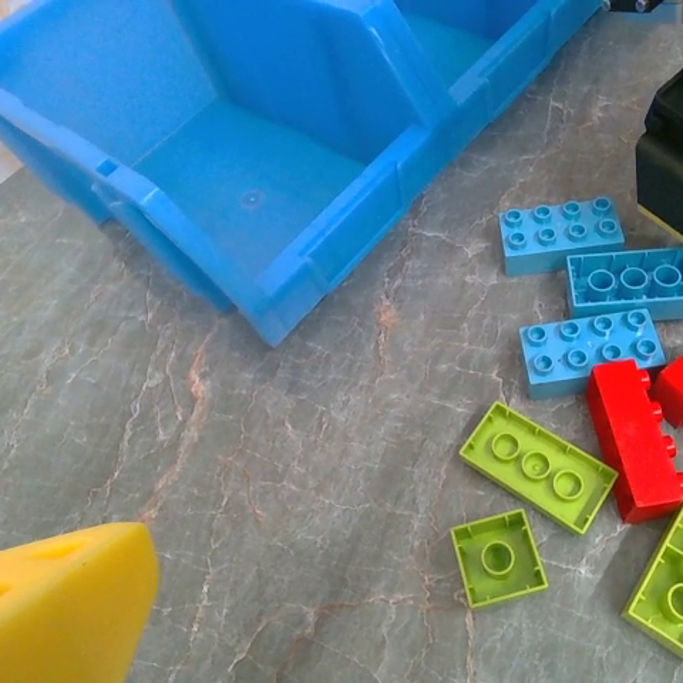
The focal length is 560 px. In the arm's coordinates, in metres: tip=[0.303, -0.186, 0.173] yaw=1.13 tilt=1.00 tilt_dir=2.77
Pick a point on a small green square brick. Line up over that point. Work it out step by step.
Small green square brick: pixel (497, 558)
Going straight down, the gripper lands at: (482, 628)
Gap right in the image ≈ 0.009 m
Gap up in the image ≈ 0.026 m
Image right, in the arm's axes = (cos(yaw), sin(yaw)) = (cos(1.13), sin(1.13)) = (0.427, 0.904)
Image up, in the arm's axes = (-sin(yaw), cos(yaw)) = (-0.904, 0.427)
Move = gap right × image right + gap up × image up = 0.009 × (0.427, 0.904) + 0.026 × (-0.904, 0.427) = (-0.020, 0.019) m
Target = tip + move = (0.303, -0.186) + (-0.020, 0.019) = (0.283, -0.167) m
Length of the move = √((-0.020)² + 0.019²) = 0.028 m
Already lined up (within 0.02 m)? 0.028 ≥ 0.02, so no
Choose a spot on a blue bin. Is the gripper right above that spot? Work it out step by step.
Blue bin: pixel (261, 143)
Going straight down, the gripper lands at: (482, 628)
Gap right in the image ≈ -0.140 m
Gap up in the image ≈ 0.315 m
Image right, in the arm's axes = (cos(yaw), sin(yaw)) = (cos(1.13), sin(1.13)) = (0.427, 0.904)
Image up, in the arm's axes = (-sin(yaw), cos(yaw)) = (-0.904, 0.427)
Move = gap right × image right + gap up × image up = -0.140 × (0.427, 0.904) + 0.315 × (-0.904, 0.427) = (-0.345, 0.008) m
Target = tip + move = (0.303, -0.186) + (-0.345, 0.008) = (-0.042, -0.178) m
Length of the move = √((-0.345)² + 0.008²) = 0.345 m
Lined up (within 0.02 m)? 0.345 ≥ 0.02, so no
